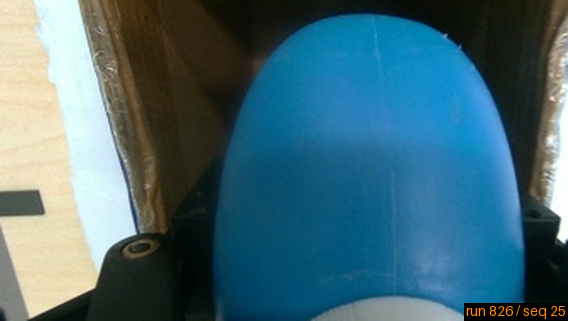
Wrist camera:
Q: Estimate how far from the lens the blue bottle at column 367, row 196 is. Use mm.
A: around 63 millimeters
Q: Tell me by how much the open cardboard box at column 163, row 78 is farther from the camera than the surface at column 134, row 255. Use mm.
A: around 33 millimeters
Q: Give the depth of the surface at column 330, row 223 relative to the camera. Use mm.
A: around 63 millimeters
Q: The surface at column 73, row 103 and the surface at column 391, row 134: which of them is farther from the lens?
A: the surface at column 73, row 103
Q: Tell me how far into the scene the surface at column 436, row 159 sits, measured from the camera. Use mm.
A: around 65 millimeters
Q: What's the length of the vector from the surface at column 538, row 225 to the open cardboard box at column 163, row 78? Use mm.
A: around 97 millimeters
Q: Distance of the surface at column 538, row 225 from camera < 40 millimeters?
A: no
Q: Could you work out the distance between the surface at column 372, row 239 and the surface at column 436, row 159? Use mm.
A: around 19 millimeters
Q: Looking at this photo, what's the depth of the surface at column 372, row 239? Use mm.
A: around 61 millimeters
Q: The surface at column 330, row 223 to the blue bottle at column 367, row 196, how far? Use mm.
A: around 8 millimeters
